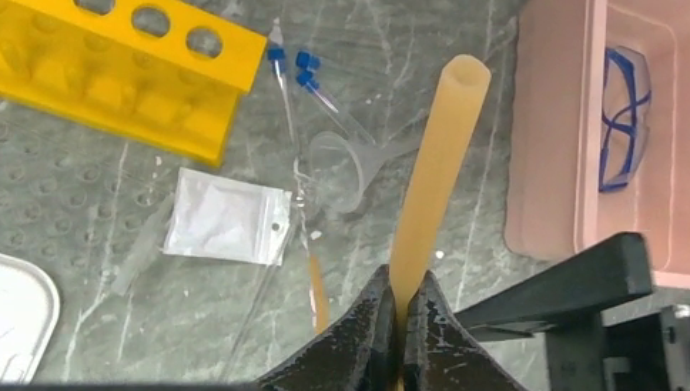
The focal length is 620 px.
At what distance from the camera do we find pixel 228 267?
47.9cm

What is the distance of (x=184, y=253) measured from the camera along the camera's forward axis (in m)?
0.441

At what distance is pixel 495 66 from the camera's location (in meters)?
0.573

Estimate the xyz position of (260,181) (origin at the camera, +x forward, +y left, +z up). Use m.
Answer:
(0.493, 0.064, 0.010)

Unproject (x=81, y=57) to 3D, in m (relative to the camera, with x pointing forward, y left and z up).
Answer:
(0.447, 0.176, 0.093)

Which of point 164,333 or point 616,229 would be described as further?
point 616,229

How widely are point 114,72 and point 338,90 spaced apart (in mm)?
168

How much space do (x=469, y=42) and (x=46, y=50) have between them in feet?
1.120

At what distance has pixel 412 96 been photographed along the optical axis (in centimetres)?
54.2

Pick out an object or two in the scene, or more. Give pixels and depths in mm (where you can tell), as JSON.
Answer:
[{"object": "small plastic bag", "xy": [228, 219], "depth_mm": 466}, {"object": "tan rubber hose", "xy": [438, 183]}, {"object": "rack", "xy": [46, 40], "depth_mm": 441}]

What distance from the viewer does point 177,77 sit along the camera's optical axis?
1.526ft

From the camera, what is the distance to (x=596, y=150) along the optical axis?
1.394ft

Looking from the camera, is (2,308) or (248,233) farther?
(248,233)

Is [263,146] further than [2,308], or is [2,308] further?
[263,146]

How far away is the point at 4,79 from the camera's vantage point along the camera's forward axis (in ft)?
1.418

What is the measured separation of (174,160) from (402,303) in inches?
15.11

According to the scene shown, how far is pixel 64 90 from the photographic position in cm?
44.2

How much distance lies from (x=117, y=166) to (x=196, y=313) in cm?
11.9
